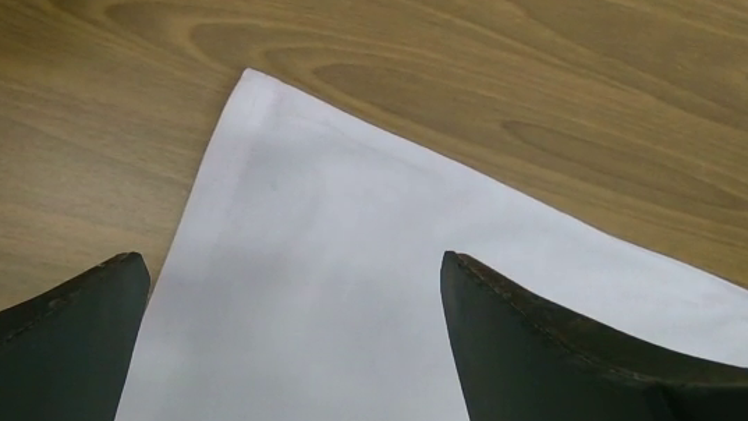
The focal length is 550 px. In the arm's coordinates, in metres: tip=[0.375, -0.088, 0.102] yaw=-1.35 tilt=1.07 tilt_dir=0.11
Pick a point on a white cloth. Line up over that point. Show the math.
White cloth: at (293, 397)
Where the gripper would land: (259, 275)
Offset right in the image ≈ 0.015 m
Offset up in the image ≈ -0.052 m
Image right, in the arm's axes = (cos(yaw), sin(yaw)) = (cos(-1.35), sin(-1.35)) = (0.219, -0.976)
Image up, in the arm's axes = (-sin(yaw), cos(yaw)) = (0.976, 0.219)
Move = offset right × image right + offset up × image up = 0.015 × (0.219, -0.976) + (-0.052) × (0.976, 0.219) = (-0.047, -0.026) m
New position = tip + move = (0.375, -0.088) + (-0.047, -0.026) = (0.328, -0.114) m
Distance to move = √((-0.047)² + (-0.026)²) = 0.054 m
Already lined up (within 0.02 m)? 0.054 ≥ 0.02, so no
